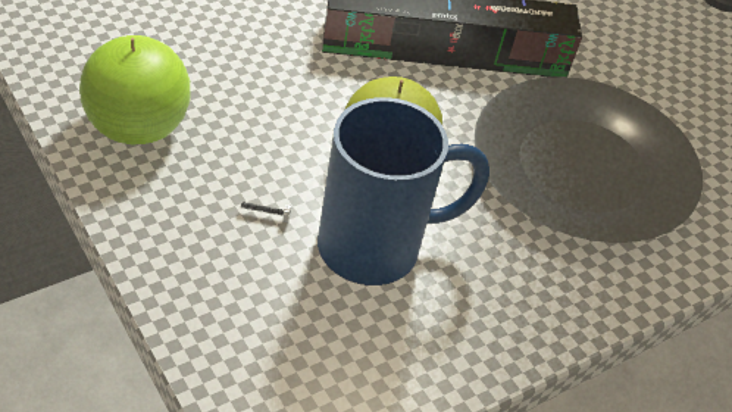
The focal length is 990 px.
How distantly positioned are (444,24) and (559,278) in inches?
8.67

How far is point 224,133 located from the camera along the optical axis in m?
0.71

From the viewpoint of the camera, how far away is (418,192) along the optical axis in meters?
0.58

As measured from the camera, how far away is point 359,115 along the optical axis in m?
0.61

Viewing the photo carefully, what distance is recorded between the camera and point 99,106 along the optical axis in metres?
0.65

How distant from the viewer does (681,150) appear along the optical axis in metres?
0.74

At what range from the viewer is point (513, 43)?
0.78 m

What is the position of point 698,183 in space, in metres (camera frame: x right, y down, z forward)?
(0.234, -0.016, 0.722)

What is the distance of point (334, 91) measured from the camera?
2.488ft

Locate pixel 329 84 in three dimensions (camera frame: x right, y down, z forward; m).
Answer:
(-0.028, -0.093, 0.763)

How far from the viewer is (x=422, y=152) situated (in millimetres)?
625
